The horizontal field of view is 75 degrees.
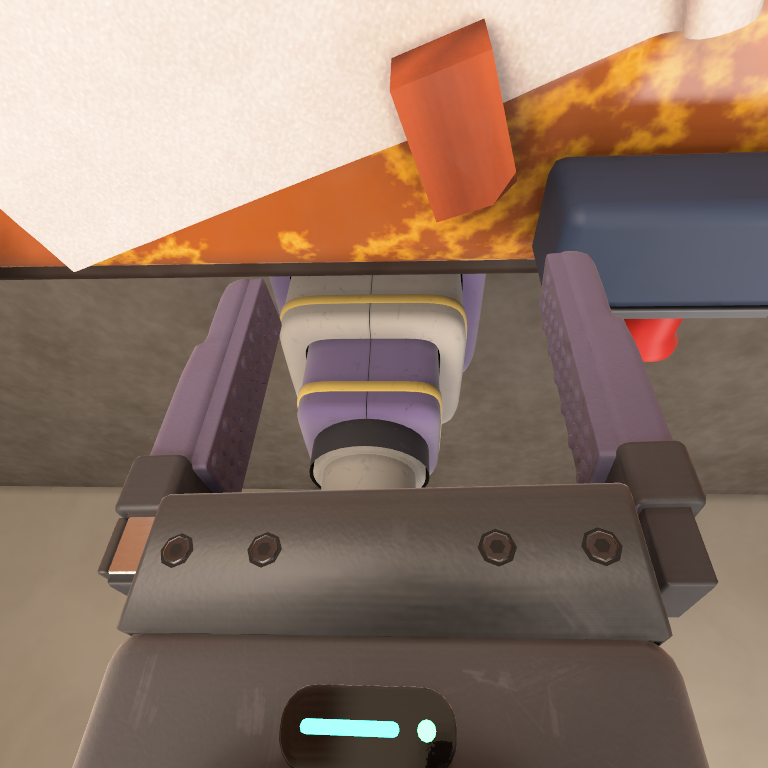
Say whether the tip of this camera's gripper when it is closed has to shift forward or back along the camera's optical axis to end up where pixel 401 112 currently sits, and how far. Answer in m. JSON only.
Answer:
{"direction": "forward", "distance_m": 0.061}

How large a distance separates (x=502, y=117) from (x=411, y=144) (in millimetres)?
36

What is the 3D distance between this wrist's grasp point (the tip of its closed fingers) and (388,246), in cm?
15.6

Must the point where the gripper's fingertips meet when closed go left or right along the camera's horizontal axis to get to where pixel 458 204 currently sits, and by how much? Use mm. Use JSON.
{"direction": "right", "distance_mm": 28}

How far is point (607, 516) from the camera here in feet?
0.21

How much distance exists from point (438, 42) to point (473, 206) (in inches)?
2.49

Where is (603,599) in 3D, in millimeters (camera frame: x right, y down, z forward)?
(26, 26, 59)

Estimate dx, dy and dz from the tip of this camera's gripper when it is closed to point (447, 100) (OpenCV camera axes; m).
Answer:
(0.019, -0.082, 0.057)

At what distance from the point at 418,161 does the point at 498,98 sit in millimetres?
38

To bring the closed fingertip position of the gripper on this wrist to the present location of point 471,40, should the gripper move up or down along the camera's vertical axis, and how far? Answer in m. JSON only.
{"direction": "up", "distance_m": 0.102}

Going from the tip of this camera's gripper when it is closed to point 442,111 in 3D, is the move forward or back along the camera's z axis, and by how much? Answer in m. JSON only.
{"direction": "forward", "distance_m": 0.061}

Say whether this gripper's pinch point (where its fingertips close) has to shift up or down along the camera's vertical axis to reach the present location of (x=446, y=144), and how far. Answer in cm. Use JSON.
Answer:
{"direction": "up", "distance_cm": 7.2}

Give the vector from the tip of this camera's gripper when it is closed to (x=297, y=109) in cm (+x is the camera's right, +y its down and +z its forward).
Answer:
(-4.3, -9.7, 9.1)

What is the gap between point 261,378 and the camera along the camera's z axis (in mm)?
121

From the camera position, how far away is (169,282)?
127.6cm

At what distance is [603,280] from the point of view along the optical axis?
0.728 ft

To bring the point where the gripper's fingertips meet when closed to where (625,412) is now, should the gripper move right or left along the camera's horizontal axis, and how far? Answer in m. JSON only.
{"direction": "right", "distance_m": 0.037}

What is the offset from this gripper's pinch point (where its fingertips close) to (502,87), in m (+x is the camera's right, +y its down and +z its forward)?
(0.045, -0.101, 0.081)

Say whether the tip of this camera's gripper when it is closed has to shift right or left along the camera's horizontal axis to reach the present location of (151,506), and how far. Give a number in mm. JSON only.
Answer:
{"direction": "left", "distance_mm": 44}

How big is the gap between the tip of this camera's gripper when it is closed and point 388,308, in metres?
0.38
